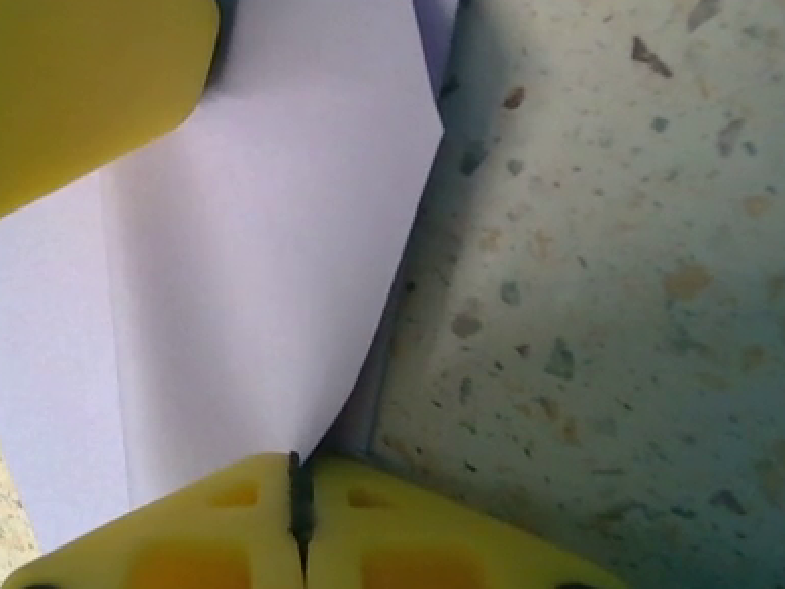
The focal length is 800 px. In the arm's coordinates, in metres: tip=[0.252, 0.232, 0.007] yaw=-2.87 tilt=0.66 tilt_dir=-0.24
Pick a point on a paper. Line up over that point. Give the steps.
Paper: at (164, 322)
Going straight down, the gripper lands at: (318, 491)
Offset right in the picture ≈ -0.022 m
Offset up in the picture ≈ 0.018 m
Picture right, in the arm's axes = (cos(yaw), sin(yaw)) = (cos(-2.87), sin(-2.87)) = (-0.963, -0.268)
Picture up, in the arm's axes = (-sin(yaw), cos(yaw)) = (0.268, -0.963)
Move = offset right · picture right + offset up · picture up = -0.022 · (-0.963, -0.268) + 0.018 · (0.268, -0.963) = (0.026, -0.011) m
New position = tip + move = (0.252, 0.232) + (0.026, -0.011) = (0.278, 0.221) m
Distance to move = √(0.026² + (-0.011)²) = 0.028 m
Lined up to begin with (within 0.02 m)? 0.028 ≥ 0.02, so no
